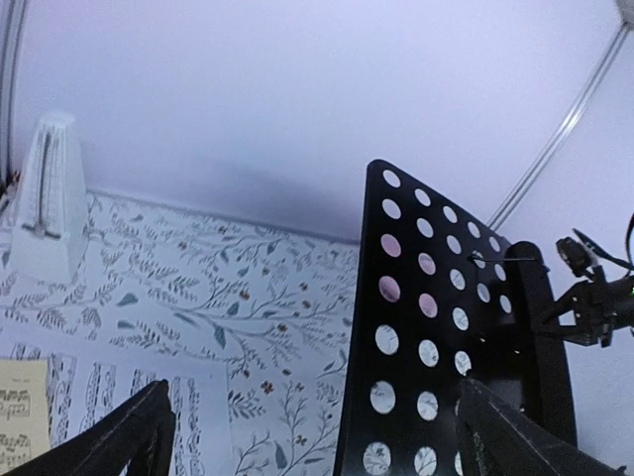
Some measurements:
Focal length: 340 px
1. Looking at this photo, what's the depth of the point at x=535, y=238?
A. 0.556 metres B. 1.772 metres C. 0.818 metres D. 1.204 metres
C.
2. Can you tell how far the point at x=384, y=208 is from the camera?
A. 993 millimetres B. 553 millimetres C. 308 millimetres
C.
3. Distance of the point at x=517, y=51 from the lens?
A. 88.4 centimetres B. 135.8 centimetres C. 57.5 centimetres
C.
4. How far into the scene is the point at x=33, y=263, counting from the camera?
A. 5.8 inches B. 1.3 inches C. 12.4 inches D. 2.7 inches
C.
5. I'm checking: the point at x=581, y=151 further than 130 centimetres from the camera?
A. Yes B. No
B.
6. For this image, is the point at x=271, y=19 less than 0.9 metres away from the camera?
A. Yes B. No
A.
